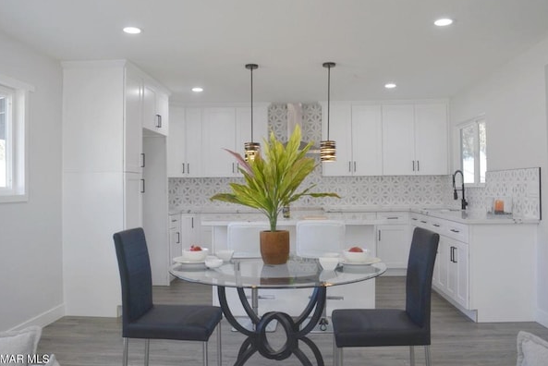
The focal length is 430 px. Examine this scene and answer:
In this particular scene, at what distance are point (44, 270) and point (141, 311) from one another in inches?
75.9

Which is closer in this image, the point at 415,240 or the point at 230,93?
the point at 415,240

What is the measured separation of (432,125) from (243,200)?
4.45 m

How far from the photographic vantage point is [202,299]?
4732 millimetres

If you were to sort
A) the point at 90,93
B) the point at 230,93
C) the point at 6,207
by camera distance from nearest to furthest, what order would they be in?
the point at 6,207 < the point at 90,93 < the point at 230,93

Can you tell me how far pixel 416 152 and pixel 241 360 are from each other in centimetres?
452

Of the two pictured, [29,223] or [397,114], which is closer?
[29,223]

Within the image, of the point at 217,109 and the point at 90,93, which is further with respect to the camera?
the point at 217,109

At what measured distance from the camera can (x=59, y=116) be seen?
4168 millimetres

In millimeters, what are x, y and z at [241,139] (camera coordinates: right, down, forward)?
(-470, -639, 6321)

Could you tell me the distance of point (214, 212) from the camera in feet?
20.6

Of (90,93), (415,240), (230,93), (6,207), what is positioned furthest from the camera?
(230,93)

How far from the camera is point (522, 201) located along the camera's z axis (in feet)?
13.3

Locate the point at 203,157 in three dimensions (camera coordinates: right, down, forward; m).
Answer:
(-1.02, -0.37, 6.34)

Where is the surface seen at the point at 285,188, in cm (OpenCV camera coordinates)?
(6, 3, 251)

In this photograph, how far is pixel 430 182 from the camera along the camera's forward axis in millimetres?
6462

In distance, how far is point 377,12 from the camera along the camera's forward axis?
308cm

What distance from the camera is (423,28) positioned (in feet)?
11.1

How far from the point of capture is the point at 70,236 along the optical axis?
420 cm

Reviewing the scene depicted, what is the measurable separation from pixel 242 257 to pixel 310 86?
9.91ft

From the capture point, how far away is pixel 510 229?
3879 millimetres

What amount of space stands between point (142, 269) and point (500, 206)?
3.52 meters

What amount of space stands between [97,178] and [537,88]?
4.10 meters
